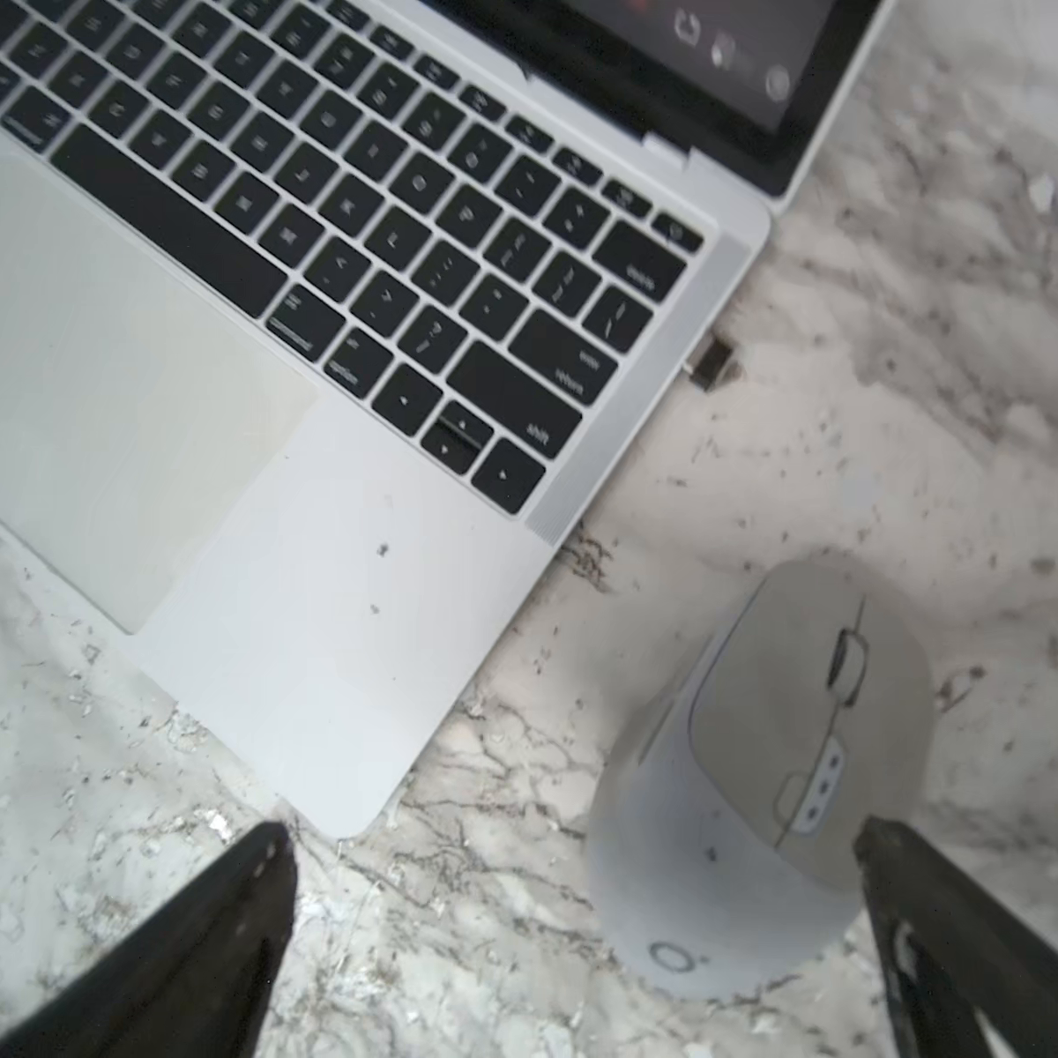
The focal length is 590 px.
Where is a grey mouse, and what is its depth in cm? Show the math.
Position in the image: (781, 743)
Opposite edges: (618, 957), (913, 635)
Size in the image = sqrt((913 - 618)^2 + (957 - 635)^2) = 437 px
Physical size ≈ 10.6 cm
Distance = focal length * physical size / size in the image = 590 * 10.6 / 437 = 14.3 cm
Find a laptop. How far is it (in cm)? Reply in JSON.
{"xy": [270, 288], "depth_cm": 18.4}
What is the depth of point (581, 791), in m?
0.166
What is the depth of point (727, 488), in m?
0.178
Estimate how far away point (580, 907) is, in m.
0.162
